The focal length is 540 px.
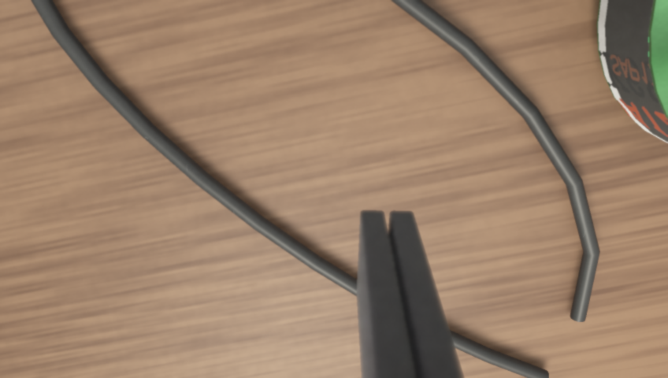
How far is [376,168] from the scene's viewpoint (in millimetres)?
169

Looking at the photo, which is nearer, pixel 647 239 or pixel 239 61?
pixel 239 61

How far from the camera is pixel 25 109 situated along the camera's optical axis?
6.34 inches

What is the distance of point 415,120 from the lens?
0.536 feet

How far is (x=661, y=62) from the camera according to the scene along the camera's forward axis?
12.6cm

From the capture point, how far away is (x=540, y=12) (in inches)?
6.01

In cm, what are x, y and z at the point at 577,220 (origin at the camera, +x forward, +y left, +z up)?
(17.2, -7.8, -1.0)

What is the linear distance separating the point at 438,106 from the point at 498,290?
0.069 m

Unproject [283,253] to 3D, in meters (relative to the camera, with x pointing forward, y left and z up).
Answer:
(0.179, 0.017, -0.022)

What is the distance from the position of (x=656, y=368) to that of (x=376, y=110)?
0.470ft

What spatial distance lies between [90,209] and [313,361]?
9.3 cm

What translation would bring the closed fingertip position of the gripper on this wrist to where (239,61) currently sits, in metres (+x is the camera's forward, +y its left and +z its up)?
(0.055, 0.037, 0.049)

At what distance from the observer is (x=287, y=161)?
0.168 meters

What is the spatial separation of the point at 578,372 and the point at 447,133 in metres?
0.106

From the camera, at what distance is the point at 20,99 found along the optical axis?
160 millimetres

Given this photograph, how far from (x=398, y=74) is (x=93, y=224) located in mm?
109

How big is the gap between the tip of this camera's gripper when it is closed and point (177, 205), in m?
0.093

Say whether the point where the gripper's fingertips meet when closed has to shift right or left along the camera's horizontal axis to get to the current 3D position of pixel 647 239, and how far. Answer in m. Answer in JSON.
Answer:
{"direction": "right", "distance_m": 0.095}

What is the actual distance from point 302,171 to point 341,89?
0.029 m

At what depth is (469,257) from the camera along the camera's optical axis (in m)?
0.180

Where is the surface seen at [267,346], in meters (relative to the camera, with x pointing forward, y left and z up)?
(0.192, 0.024, -0.057)

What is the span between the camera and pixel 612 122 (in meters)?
0.164
